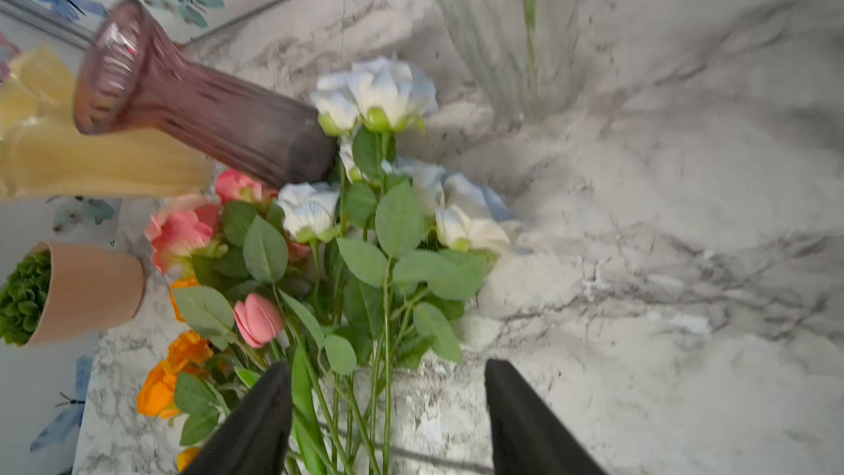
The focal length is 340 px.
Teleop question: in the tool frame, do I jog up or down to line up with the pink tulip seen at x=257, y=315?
For pointing at the pink tulip seen at x=257, y=315, the required vertical shift in the end effector's frame is down.
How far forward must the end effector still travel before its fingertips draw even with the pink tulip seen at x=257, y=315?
Something like 0.162m.
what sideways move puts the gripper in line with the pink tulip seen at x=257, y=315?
0.111m to the left.
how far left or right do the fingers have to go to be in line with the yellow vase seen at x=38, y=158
0.299m to the left to line up with the yellow vase seen at x=38, y=158.
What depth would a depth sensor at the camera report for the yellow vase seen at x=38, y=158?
It's 0.294m away.
